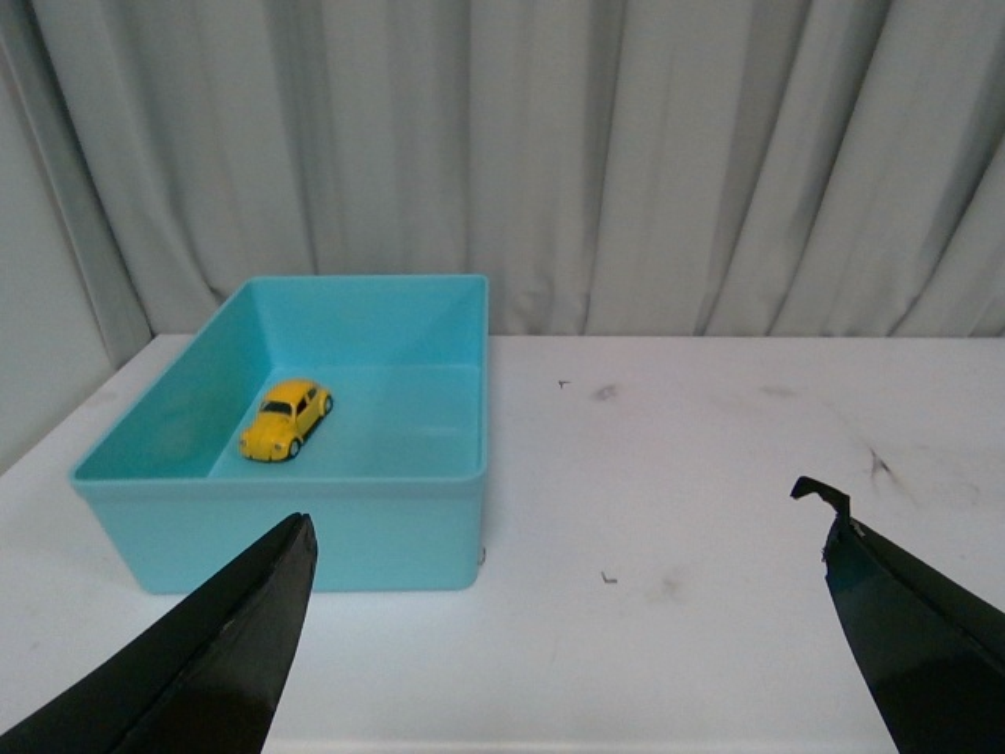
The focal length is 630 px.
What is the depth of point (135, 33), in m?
0.526
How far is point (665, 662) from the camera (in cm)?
36.7
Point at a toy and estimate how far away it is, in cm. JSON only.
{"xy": [285, 420], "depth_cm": 51.3}
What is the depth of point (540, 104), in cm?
55.2
